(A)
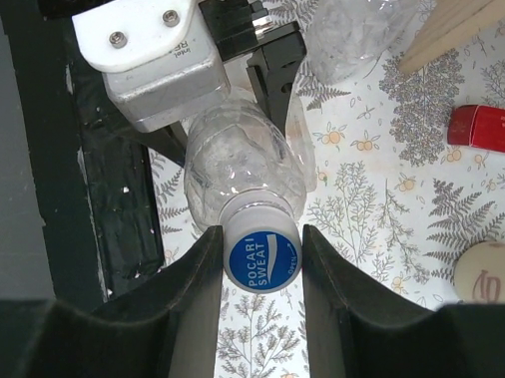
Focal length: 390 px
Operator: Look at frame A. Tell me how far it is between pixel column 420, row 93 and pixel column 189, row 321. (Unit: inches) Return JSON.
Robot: {"answer_in": 16.0}
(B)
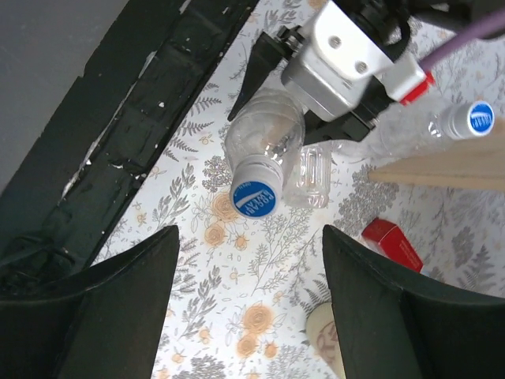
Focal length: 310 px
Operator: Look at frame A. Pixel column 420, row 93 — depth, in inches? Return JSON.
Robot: {"answer_in": 16.0}
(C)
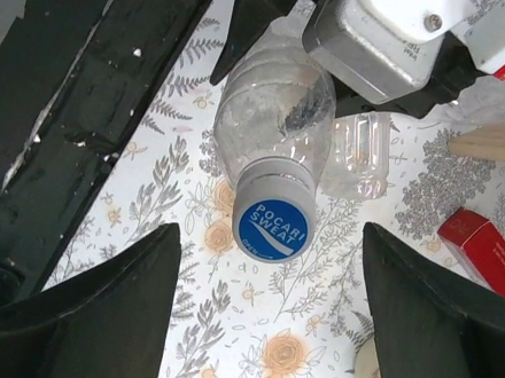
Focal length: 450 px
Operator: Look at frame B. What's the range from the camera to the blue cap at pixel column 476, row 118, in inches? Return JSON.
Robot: {"answer_in": 10.1}
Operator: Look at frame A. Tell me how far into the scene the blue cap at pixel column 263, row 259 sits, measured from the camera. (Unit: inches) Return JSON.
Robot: {"answer_in": 5.7}
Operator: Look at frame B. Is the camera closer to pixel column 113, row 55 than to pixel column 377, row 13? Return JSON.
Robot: {"answer": false}
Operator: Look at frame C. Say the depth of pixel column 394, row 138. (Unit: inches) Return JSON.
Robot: {"answer_in": 17.5}
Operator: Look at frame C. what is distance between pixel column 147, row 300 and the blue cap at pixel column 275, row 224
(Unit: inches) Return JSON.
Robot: {"answer_in": 2.3}
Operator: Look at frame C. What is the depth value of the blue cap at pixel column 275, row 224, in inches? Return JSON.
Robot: {"answer_in": 6.2}
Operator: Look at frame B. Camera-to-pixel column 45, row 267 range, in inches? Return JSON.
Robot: {"answer_in": 14.3}
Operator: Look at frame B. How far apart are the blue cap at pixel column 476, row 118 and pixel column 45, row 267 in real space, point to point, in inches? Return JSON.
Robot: {"answer_in": 18.6}
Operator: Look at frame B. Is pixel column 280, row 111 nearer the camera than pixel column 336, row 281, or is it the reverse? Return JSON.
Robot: {"answer": "pixel column 336, row 281"}
